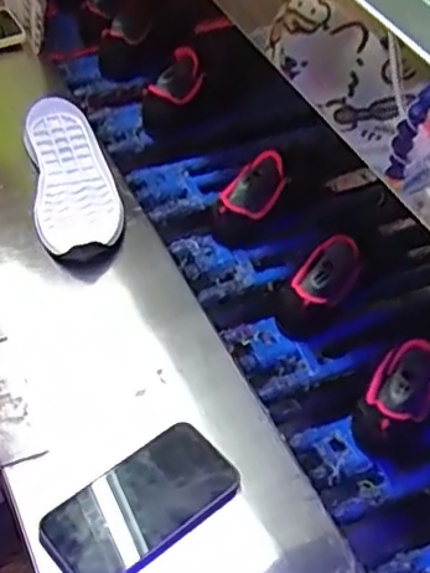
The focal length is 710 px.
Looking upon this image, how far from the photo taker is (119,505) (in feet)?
1.913

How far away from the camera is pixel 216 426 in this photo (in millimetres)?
654

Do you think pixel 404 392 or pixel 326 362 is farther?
pixel 326 362

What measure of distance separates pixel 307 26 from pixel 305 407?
0.538 meters

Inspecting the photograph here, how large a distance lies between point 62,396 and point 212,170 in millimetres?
437

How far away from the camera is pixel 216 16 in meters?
1.196

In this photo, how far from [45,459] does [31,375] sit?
9.1cm

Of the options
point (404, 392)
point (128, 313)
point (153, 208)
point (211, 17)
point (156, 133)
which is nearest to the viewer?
point (404, 392)

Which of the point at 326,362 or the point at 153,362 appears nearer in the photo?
the point at 153,362

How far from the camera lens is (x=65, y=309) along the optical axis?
72.6 centimetres

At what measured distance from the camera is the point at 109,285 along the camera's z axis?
0.772 meters

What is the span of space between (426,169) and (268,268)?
38.8 centimetres

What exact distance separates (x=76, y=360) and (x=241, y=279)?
0.245 meters

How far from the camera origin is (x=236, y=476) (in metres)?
0.602

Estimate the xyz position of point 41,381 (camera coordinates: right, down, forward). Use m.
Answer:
(-0.165, 0.090, 0.658)

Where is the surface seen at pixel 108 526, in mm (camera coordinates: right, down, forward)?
(-86, 195, 556)

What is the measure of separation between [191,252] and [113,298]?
13.7 cm

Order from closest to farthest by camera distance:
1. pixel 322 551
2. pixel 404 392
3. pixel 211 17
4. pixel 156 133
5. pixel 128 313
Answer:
pixel 322 551, pixel 404 392, pixel 128 313, pixel 156 133, pixel 211 17

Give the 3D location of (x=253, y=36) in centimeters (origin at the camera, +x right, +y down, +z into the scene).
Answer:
(6.4, -43.5, 130.0)

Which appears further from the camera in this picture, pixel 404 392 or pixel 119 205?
pixel 119 205

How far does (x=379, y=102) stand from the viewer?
1.106m

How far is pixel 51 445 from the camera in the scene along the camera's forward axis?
61.1 centimetres

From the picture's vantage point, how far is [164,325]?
28.05 inches
